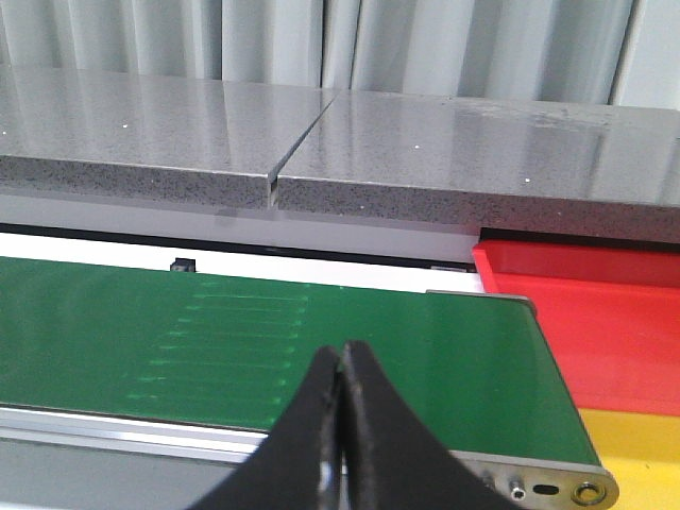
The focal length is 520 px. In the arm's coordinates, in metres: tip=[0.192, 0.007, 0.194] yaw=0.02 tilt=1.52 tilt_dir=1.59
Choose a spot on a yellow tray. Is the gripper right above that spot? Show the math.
Yellow tray: pixel (639, 445)
Where the gripper would land: below the picture
Offset right in the picture ≈ 0.194 m
Offset up in the picture ≈ 0.166 m
Picture right, in the arm's axes = (cos(yaw), sin(yaw)) = (cos(0.02), sin(0.02)) = (1.000, 0.020)
Picture up, in the arm's axes = (-sin(yaw), cos(yaw)) = (-0.020, 1.000)
Move = offset right · picture right + offset up · picture up = 0.194 · (1.000, 0.020) + 0.166 · (-0.020, 1.000) = (0.191, 0.170) m
New position = tip + move = (0.192, 0.007) + (0.191, 0.170) = (0.383, 0.177) m
Distance to move = √(0.191² + 0.170²) = 0.256 m
Lined up (within 0.02 m)? 0.256 ≥ 0.02, so no
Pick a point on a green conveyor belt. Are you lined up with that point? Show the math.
Green conveyor belt: pixel (197, 347)
Where the gripper would land: below the picture
Offset right in the picture ≈ -0.086 m
Offset up in the picture ≈ 0.170 m
Picture right, in the arm's axes = (cos(yaw), sin(yaw)) = (cos(0.02), sin(0.02)) = (1.000, 0.020)
Picture up, in the arm's axes = (-sin(yaw), cos(yaw)) = (-0.020, 1.000)
Move = offset right · picture right + offset up · picture up = -0.086 · (1.000, 0.020) + 0.170 · (-0.020, 1.000) = (-0.089, 0.168) m
New position = tip + move = (0.192, 0.007) + (-0.089, 0.168) = (0.103, 0.175) m
Distance to move = √((-0.089)² + 0.168²) = 0.190 m
Lined up (within 0.02 m)? 0.190 ≥ 0.02, so no
